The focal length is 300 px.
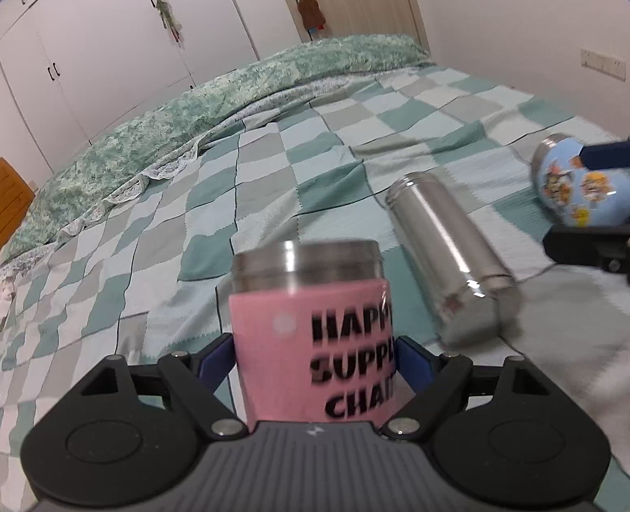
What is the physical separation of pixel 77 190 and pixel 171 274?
79.3cm

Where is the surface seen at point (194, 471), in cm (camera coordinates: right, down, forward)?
(-2.3, 4.1, 4.4)

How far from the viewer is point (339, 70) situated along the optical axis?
74.7 cm

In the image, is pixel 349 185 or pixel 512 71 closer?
pixel 349 185

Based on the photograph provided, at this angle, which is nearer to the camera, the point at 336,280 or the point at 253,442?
the point at 253,442

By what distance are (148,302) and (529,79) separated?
6.382ft

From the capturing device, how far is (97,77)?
1.353 m

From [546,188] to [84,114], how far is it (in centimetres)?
239.1

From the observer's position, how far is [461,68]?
1.669 m

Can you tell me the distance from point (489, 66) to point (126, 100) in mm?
2364

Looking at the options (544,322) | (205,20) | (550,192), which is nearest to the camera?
(544,322)

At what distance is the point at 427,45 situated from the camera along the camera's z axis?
1.786 metres

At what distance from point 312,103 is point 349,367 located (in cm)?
75.8

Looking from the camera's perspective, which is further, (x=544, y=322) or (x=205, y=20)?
(x=205, y=20)

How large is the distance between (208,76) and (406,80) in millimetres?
1512

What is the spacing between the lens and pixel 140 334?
273mm

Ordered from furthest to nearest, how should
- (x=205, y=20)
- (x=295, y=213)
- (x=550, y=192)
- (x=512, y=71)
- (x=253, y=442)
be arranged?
(x=205, y=20), (x=512, y=71), (x=295, y=213), (x=550, y=192), (x=253, y=442)

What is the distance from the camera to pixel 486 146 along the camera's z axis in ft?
1.163

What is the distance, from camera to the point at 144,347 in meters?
0.264

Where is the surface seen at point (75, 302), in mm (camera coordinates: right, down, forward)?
(-446, 83, 429)

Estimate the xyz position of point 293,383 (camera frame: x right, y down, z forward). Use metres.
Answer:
(-0.009, 0.050, 0.111)

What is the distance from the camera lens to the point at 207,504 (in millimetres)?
36

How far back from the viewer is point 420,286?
229 mm
